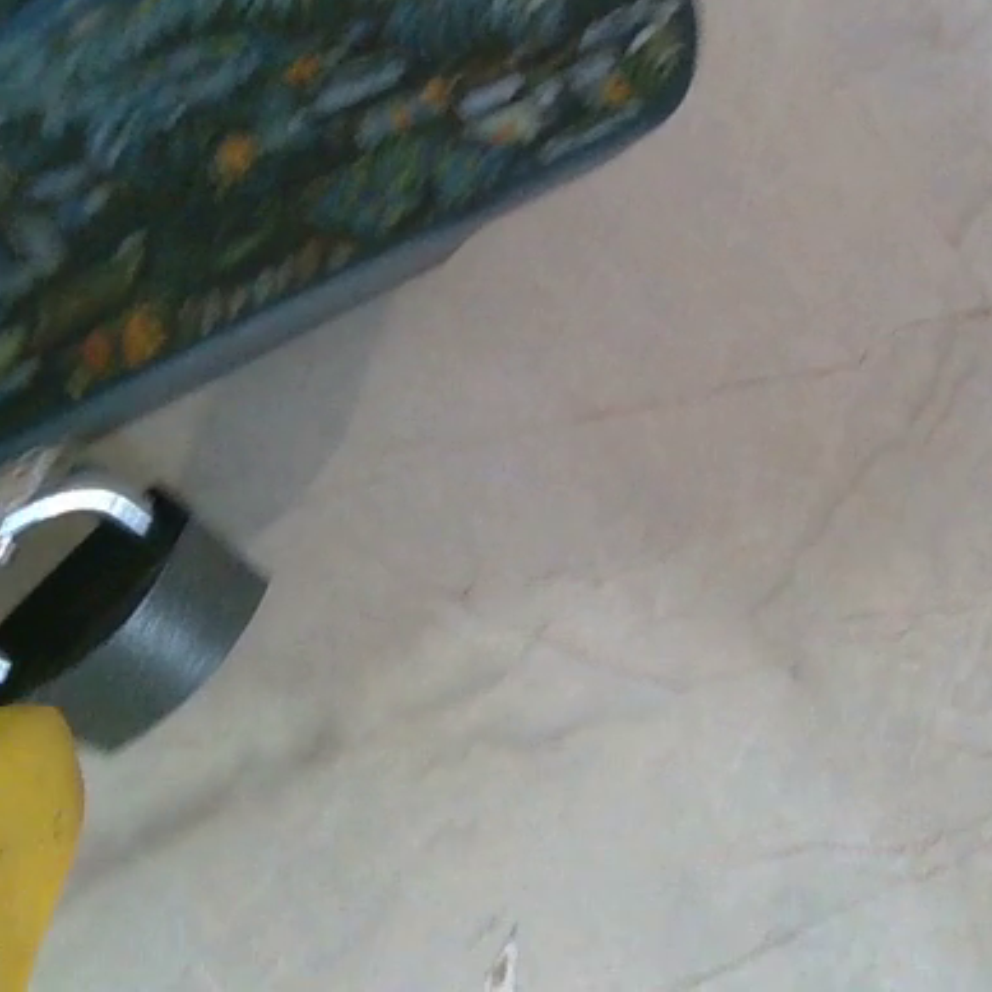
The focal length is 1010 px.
### For someone looking through this camera's viewfinder, is the padlock at (90, 595) on their left or right?
A. left
B. right
A. left

### Does the padlock at (90, 595) fall inside the left half of the frame?
A. yes
B. no
A. yes

